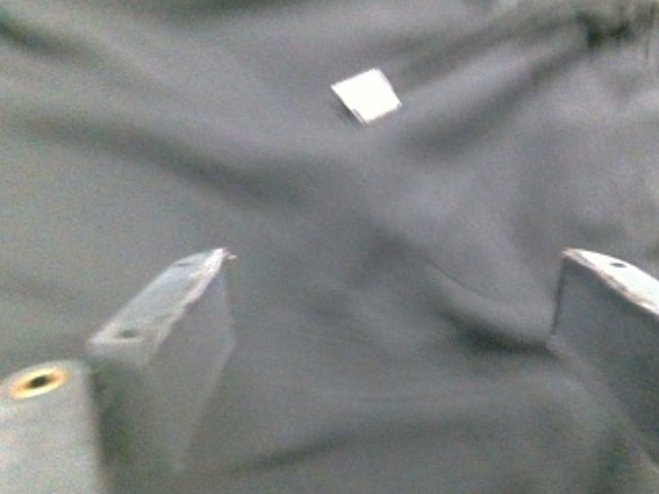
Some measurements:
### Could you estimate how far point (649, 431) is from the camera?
It's about 0.068 m away.

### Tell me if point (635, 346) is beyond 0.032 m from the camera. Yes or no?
yes

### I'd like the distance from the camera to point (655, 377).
About 0.067 m.

